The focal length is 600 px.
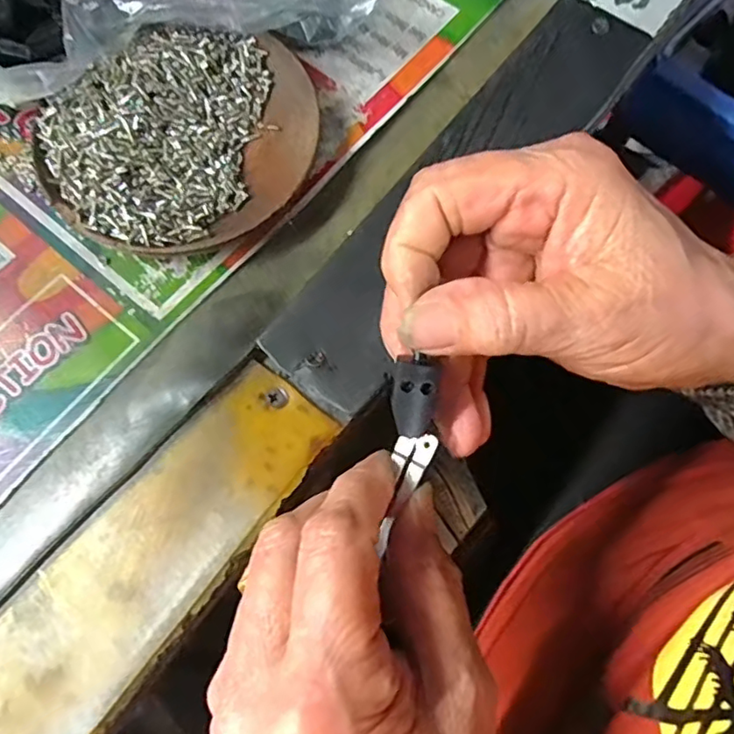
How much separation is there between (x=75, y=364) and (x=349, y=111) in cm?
16.0

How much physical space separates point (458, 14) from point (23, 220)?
0.221 meters

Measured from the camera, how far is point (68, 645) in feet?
0.664

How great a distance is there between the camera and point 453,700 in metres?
0.151

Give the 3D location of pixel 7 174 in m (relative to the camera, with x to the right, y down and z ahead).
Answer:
(-0.155, -0.083, 0.258)

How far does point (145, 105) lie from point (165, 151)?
0.020 metres

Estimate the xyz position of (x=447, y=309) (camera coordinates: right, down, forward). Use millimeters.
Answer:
(22, -16, 163)

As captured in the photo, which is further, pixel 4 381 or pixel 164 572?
pixel 4 381

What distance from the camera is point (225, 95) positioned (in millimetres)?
256

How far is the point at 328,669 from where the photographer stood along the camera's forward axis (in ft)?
0.434

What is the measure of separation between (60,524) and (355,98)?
0.703ft

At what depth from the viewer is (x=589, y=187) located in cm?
16.2

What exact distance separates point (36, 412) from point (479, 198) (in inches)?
7.01

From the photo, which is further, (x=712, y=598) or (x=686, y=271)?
(x=712, y=598)

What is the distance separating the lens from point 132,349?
0.232 m

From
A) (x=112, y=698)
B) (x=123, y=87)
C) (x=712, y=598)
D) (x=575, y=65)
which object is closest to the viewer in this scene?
(x=112, y=698)

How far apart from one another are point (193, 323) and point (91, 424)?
5.3 cm

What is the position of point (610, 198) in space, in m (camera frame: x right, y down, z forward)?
(0.067, -0.046, 0.163)

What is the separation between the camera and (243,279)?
0.245 meters

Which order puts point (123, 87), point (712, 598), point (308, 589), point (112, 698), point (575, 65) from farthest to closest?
point (575, 65) → point (123, 87) → point (712, 598) → point (112, 698) → point (308, 589)

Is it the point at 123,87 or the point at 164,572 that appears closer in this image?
the point at 164,572

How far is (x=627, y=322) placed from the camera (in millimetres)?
162

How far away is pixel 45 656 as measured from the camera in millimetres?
201
